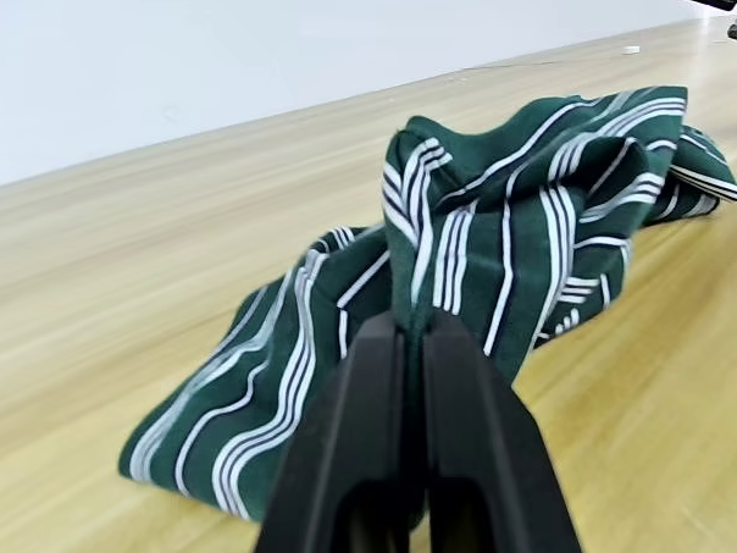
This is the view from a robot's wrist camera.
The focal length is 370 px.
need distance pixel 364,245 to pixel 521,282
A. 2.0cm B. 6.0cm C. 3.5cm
B. 6.0cm
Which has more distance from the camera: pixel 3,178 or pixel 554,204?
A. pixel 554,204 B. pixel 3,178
B. pixel 3,178
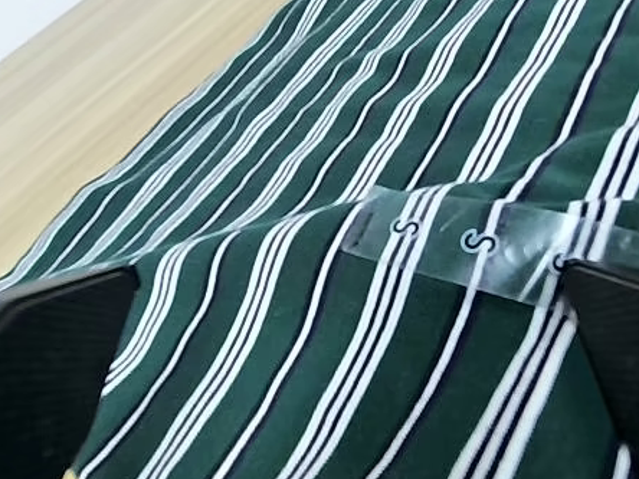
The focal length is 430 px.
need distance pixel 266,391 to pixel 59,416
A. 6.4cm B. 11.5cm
A. 6.4cm
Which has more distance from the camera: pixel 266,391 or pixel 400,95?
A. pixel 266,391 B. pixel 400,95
B. pixel 400,95
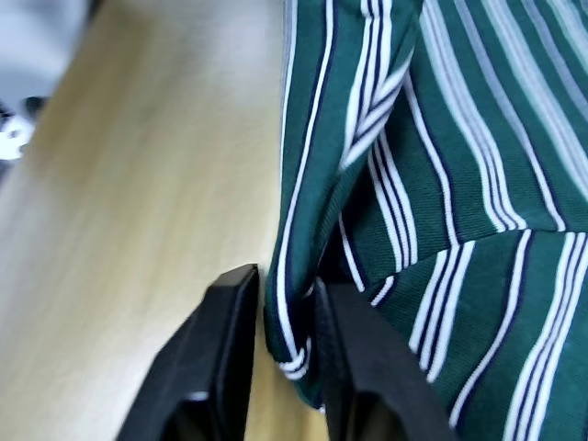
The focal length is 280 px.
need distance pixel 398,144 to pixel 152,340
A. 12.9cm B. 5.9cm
A. 12.9cm
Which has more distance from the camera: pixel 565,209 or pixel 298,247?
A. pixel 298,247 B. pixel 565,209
B. pixel 565,209
